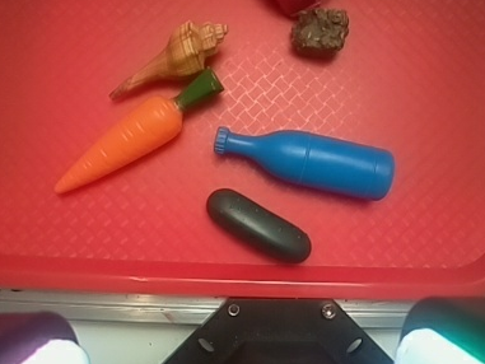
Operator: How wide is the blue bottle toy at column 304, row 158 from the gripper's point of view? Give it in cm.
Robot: 3.1 cm
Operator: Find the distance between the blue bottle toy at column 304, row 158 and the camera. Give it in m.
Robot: 0.253 m
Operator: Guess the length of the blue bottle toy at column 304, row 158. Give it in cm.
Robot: 11.1 cm
